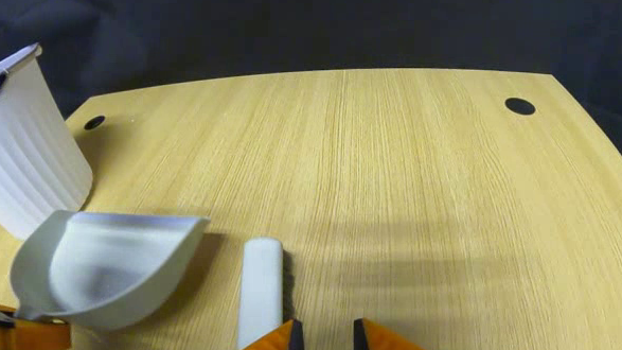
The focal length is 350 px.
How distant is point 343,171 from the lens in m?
0.376

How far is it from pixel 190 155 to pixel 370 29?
14.83 inches

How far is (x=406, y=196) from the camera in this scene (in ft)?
1.107

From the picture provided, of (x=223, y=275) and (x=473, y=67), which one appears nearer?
(x=223, y=275)

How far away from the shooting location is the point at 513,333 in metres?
0.208

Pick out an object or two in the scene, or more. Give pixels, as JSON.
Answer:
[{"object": "broom", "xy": [260, 292]}, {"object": "garbage bin", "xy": [14, 149]}]

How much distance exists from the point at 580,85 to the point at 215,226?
2.497 ft

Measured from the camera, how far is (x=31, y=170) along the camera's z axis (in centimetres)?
29.1

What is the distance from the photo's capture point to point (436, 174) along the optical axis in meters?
0.355

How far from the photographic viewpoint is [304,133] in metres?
0.440

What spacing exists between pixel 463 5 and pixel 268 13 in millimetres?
336

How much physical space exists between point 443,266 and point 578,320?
0.474ft

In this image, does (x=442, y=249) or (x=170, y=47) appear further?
(x=170, y=47)

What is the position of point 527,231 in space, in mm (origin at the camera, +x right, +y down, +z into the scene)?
(211, 63, 279)

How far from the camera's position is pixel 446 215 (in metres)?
0.311

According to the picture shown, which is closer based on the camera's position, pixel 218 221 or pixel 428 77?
pixel 218 221

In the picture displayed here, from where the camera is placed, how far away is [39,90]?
0.958ft

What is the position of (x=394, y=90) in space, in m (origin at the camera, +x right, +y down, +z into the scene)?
(0.130, -0.148, 0.501)
